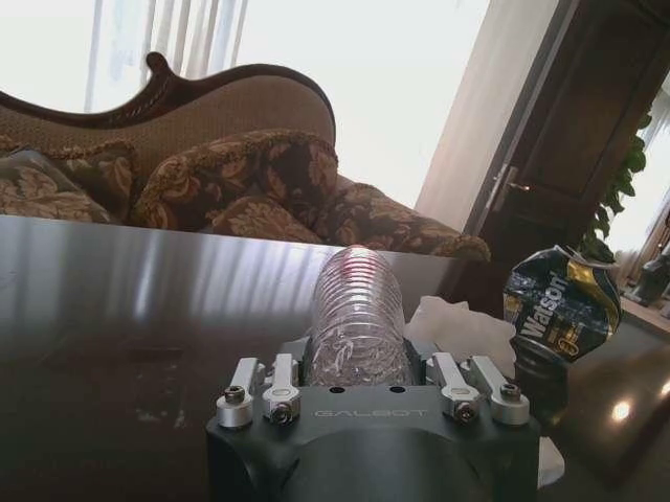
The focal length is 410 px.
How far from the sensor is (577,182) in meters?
2.25

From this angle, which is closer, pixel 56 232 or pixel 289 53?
pixel 56 232

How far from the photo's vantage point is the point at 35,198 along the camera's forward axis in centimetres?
100.7

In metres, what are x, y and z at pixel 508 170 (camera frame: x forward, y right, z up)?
(2.032, 0.844, 0.410)

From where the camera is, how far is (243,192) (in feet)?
4.65

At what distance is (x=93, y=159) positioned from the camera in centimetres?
121.6

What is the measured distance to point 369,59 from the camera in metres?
2.47

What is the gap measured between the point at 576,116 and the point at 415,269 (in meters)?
2.00

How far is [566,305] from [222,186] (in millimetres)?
1188

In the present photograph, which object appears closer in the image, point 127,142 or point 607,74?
point 127,142

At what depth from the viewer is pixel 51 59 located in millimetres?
1669

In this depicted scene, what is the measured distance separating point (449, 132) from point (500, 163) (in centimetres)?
40.9

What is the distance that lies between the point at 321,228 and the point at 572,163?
147.0 centimetres

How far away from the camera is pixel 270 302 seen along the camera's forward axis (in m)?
0.34

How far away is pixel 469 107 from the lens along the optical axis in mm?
2249

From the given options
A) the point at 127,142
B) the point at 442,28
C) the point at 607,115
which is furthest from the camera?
the point at 442,28

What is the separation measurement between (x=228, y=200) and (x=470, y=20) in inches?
91.10

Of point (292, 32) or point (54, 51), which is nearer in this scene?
point (54, 51)

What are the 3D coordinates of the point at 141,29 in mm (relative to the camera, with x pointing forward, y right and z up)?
(1805, -854, 985)

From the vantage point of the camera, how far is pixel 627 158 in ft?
9.76

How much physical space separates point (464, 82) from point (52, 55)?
6.410 ft

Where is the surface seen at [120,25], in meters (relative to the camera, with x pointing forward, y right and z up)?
(1.756, -0.919, 0.975)

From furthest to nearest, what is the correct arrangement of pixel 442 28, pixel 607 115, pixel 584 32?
pixel 442 28 > pixel 607 115 > pixel 584 32
